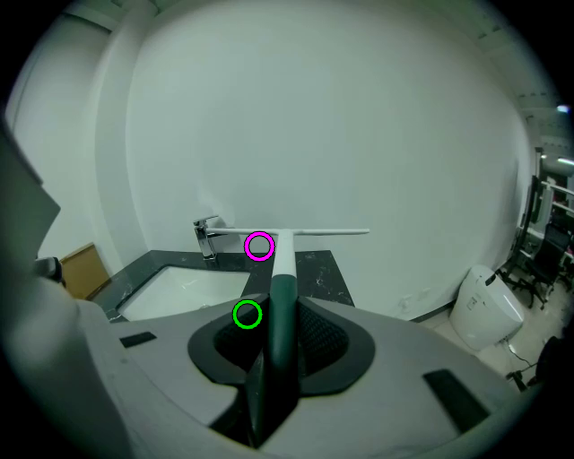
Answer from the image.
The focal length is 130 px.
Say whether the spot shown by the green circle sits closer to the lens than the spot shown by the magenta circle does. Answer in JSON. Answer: {"result": true}
